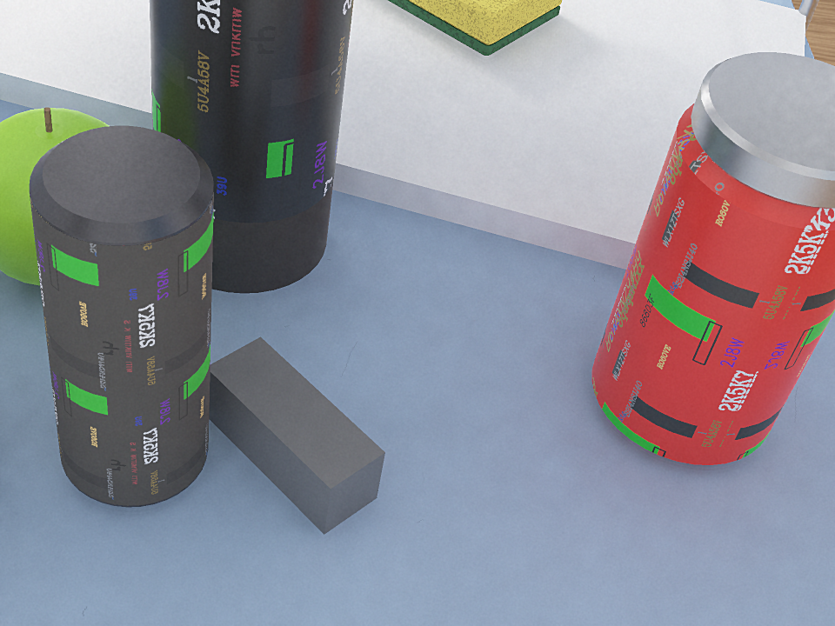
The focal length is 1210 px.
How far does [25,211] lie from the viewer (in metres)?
0.46

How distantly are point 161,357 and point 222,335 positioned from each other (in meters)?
0.12

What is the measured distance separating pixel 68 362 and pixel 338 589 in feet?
0.40

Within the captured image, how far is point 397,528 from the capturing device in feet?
1.45

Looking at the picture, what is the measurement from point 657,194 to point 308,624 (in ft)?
0.63

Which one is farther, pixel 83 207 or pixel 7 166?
pixel 7 166

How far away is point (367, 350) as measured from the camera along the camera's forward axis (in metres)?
0.50

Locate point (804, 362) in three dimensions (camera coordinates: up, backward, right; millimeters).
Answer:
(-19, -451, 144)

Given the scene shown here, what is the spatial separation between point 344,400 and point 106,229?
164mm

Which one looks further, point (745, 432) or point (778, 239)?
point (745, 432)

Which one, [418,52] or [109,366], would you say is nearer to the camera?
[109,366]

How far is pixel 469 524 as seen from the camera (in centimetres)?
44.7

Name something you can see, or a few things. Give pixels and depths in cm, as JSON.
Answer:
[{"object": "block", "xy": [294, 435], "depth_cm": 43.1}]

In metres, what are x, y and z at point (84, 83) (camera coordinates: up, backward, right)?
(0.110, -0.577, -0.159)

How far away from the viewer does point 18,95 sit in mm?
581

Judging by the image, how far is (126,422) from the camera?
15.53 inches

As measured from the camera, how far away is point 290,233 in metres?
0.50

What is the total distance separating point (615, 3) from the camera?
698 mm
